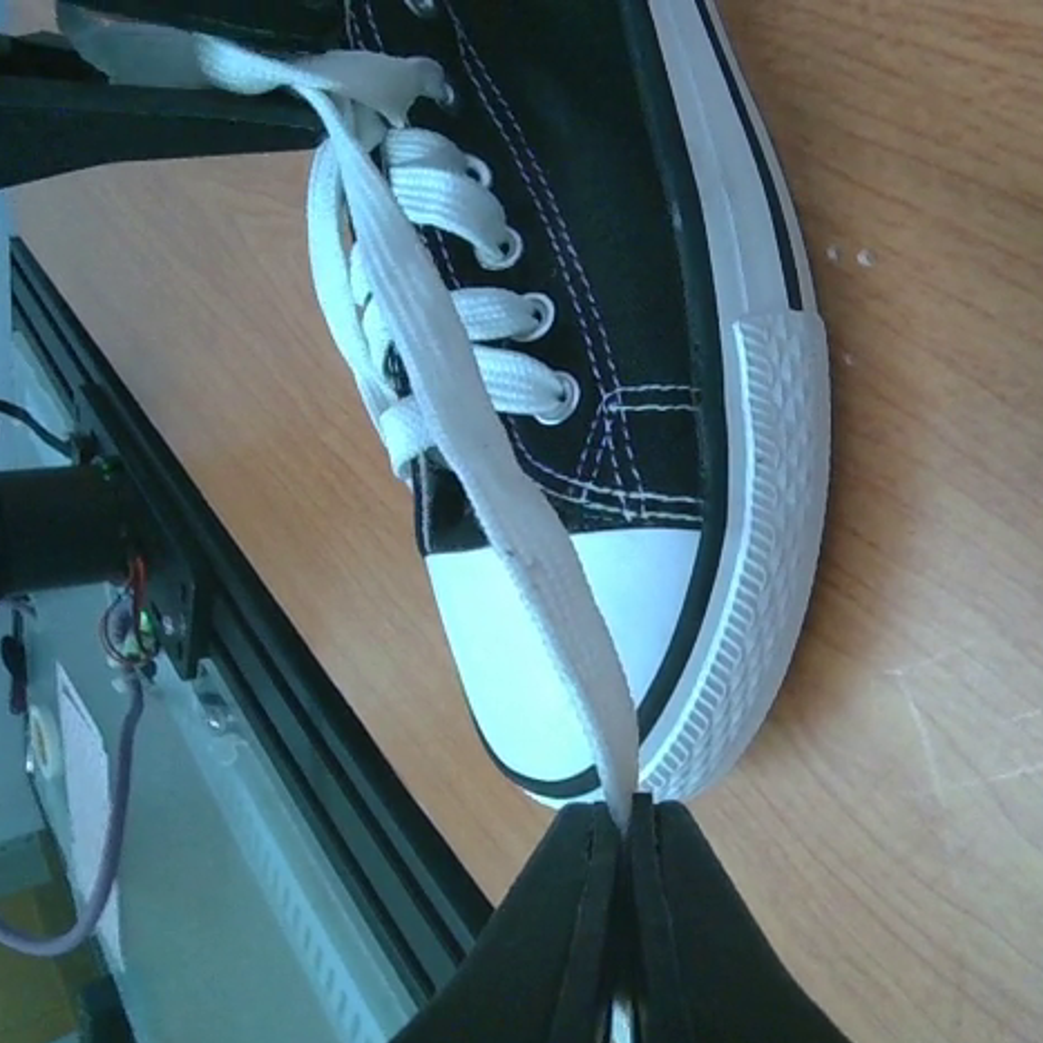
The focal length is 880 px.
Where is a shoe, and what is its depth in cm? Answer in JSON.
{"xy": [579, 166], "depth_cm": 15.0}
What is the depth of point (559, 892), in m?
0.067
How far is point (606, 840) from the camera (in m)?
0.077
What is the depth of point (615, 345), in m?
0.148
